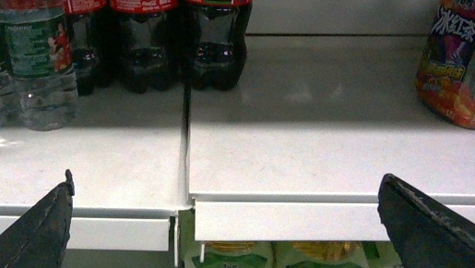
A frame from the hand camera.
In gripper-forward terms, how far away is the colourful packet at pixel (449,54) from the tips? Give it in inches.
about 11 in
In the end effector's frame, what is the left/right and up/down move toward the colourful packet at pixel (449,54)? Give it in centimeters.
right 25 cm / down 7 cm
